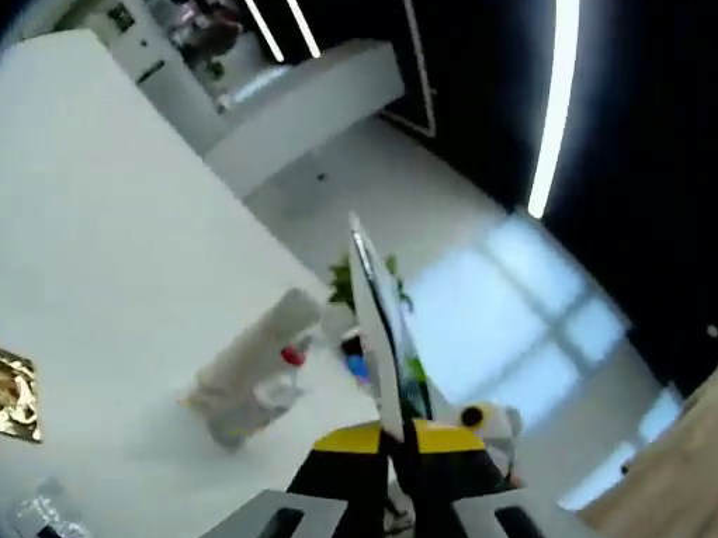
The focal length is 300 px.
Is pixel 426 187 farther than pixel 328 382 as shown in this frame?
Yes

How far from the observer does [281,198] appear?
3.352 metres

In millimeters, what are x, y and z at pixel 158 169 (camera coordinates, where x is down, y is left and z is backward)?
(-243, 479, -559)

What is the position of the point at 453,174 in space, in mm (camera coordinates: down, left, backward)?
(-1010, -972, -2932)

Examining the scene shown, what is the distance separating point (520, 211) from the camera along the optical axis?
8.415 feet

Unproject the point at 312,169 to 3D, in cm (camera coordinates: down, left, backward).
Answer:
(-119.9, 56.9, -342.1)

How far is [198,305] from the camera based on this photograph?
1.411ft

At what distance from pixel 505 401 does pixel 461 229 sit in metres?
1.569

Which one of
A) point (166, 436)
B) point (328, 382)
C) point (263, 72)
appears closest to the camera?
point (166, 436)

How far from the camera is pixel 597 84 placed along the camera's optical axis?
4.179 ft

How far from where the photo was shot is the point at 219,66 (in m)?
3.795

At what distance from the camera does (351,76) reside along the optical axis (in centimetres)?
245.3

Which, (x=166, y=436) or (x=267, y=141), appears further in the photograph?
(x=267, y=141)

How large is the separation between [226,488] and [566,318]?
2.630m

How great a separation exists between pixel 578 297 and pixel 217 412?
274.0cm

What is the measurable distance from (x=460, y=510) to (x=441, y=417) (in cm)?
232.7

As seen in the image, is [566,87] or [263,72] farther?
[263,72]

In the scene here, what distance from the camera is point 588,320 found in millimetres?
1966

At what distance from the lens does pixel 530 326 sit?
211.8 centimetres

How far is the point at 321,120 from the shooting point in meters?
2.695

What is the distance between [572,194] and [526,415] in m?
2.022

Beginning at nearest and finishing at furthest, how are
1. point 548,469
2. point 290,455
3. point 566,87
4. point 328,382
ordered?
point 290,455 < point 328,382 < point 566,87 < point 548,469

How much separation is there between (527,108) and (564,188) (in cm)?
83.8
